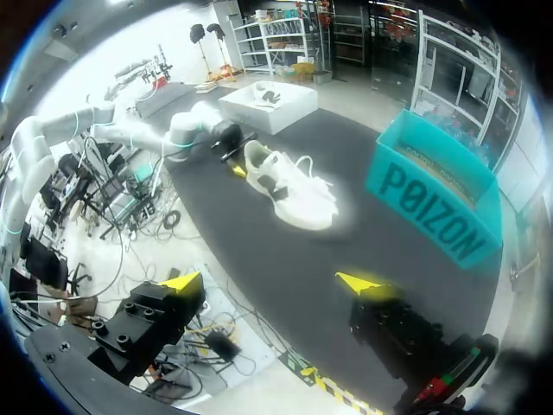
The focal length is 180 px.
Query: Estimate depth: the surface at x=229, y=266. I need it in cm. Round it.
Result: 40 cm
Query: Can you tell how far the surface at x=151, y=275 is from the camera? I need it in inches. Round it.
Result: 48 in
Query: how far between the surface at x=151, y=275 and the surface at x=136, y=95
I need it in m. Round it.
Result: 4.01 m
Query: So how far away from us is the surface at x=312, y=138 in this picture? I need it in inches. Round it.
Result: 24 in
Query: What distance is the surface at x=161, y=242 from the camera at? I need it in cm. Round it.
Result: 139 cm
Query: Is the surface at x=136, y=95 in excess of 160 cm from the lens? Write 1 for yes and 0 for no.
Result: 1
